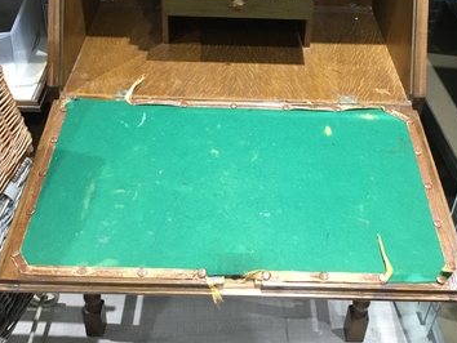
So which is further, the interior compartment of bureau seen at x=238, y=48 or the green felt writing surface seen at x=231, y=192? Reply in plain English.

Of the two, the interior compartment of bureau seen at x=238, y=48 and the green felt writing surface seen at x=231, y=192, the farther is the interior compartment of bureau.

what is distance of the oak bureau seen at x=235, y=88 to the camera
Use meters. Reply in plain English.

The distance from the camera to the oak bureau seen at x=235, y=88 comes out to 1.68 m.

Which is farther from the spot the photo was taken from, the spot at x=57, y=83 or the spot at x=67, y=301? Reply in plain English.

Of the spot at x=57, y=83 and the spot at x=67, y=301, the one farther from the camera is the spot at x=67, y=301.

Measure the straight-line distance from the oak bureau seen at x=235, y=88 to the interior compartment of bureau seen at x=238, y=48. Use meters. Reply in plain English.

The estimated distance from the interior compartment of bureau seen at x=238, y=48 to the oak bureau seen at x=235, y=88 is 0.15 m.

